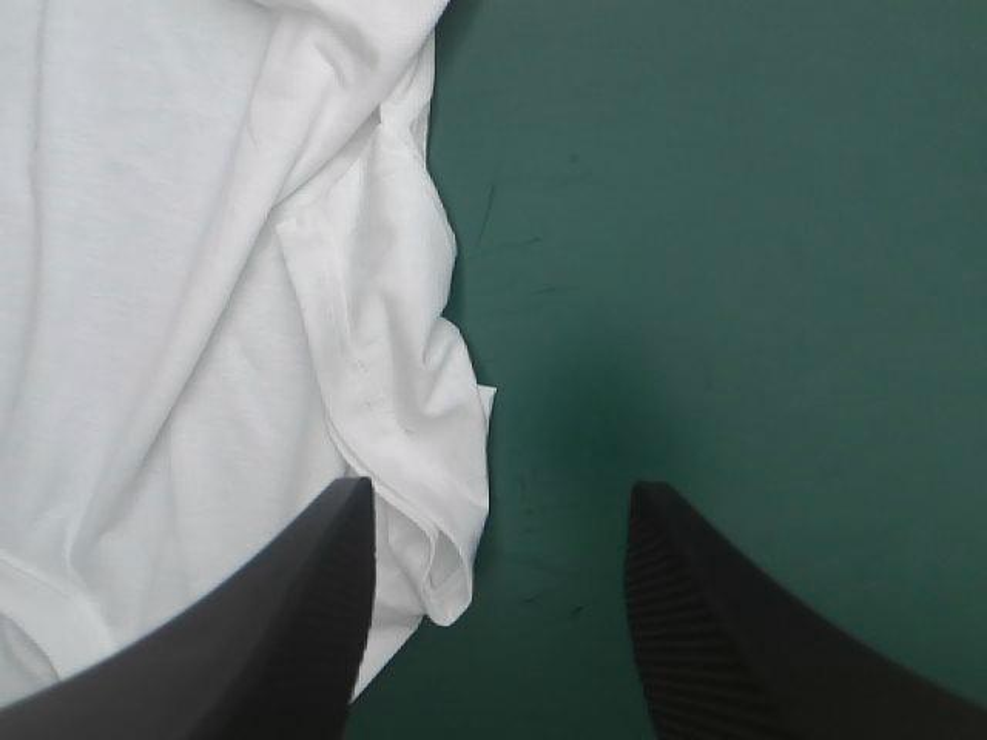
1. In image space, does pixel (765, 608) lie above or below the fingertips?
Pixel (765, 608) appears below the fingertips in the image.
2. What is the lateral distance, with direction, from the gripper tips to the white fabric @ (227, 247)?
My estimate is 112 mm to the left.
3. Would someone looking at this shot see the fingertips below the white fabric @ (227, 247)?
Yes.
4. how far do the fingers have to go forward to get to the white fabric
207 mm or so.
